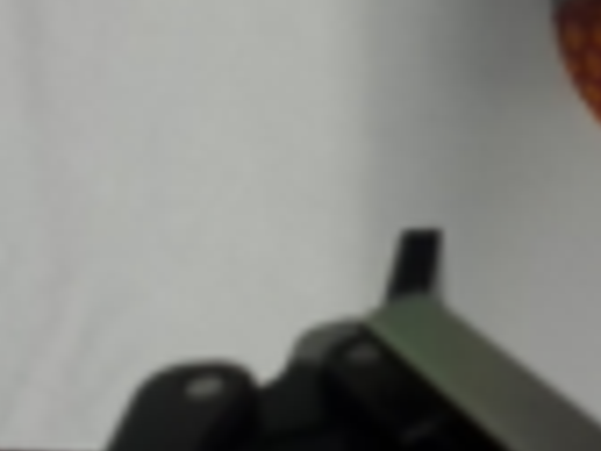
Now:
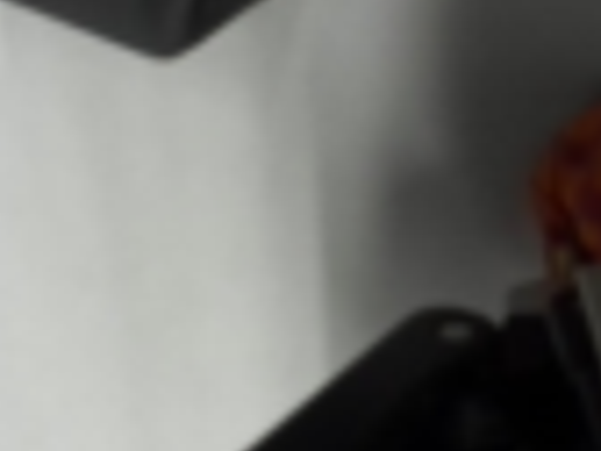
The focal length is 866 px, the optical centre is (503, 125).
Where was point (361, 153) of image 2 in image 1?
[474, 4]
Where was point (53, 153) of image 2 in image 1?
out of view
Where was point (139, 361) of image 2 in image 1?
[348, 113]
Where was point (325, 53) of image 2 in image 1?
out of view
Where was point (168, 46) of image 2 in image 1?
out of view
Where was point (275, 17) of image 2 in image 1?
out of view
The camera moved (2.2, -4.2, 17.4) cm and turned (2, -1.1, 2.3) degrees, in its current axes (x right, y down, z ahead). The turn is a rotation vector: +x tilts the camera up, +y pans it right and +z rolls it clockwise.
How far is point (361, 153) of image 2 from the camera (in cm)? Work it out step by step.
In image 1: (474, 4)
Lens distortion: small
Without the rotation = (474, 4) rotated by (-2, 1.1, -2.3) degrees = (487, 36)
Shift in x = 487 − 361 = 126 px
Pixels from centre = 487 − 503 = -16 px
Depth = (focal length × move right − pixels from centre × move ahead) / shift = (866 × 2.2 − (-16) × 17.4) / 126 = (1905.2 − (-278.4)) / 126 = 2183.6 / 126 = 17.3 cm
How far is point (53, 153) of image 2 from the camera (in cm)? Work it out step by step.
In image 1: out of view, so can't triangulate
Depth ≈ 17.6 cm
